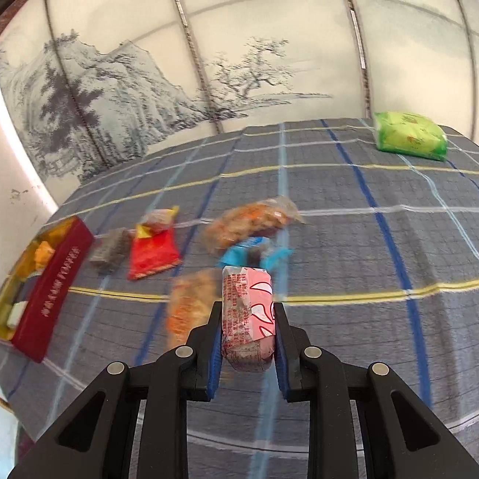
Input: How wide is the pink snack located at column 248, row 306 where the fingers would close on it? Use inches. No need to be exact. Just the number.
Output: 1
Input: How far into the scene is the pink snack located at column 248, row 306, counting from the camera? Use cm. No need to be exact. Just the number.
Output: 10
